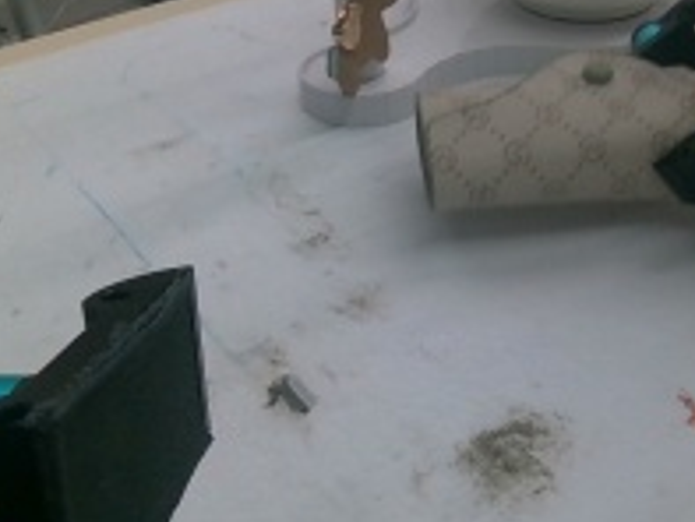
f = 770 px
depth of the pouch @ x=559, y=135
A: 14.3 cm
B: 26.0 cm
B
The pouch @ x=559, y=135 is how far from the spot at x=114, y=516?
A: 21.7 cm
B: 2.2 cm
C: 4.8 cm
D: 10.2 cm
A
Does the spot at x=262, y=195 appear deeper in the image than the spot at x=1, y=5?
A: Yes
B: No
B
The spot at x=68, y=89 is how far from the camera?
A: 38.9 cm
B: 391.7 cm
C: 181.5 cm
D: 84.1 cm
A
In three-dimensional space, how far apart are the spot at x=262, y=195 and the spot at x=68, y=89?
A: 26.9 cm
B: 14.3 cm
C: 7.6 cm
B
